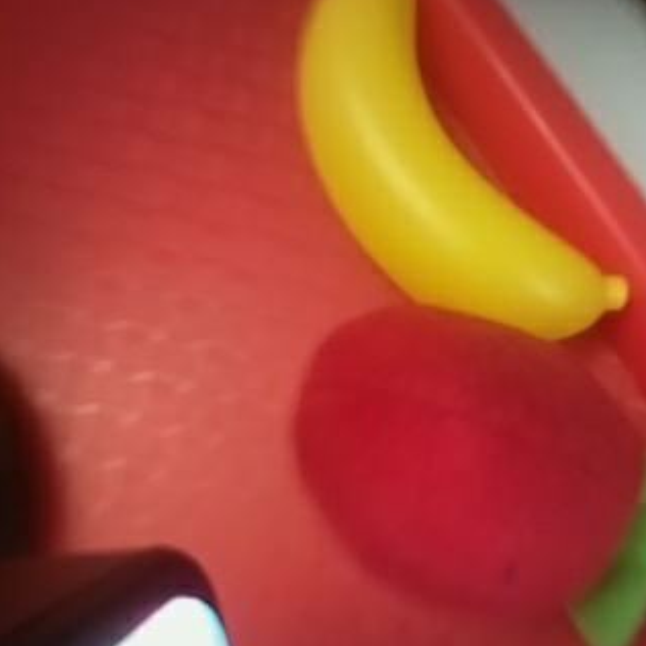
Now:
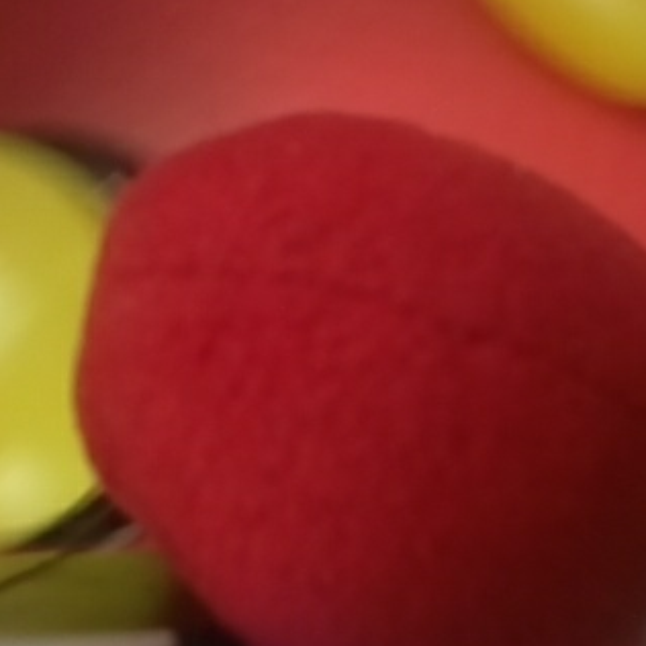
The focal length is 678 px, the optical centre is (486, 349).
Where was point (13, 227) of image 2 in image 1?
out of view
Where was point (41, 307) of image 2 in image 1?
out of view
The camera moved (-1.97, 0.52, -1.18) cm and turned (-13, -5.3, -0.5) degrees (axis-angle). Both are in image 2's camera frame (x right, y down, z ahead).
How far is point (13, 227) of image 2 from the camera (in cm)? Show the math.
Match in image 1: out of view, so can't triangulate
Depth ≈ 9.7 cm
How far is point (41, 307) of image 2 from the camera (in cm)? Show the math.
Match in image 1: out of view, so can't triangulate
Depth ≈ 9.8 cm
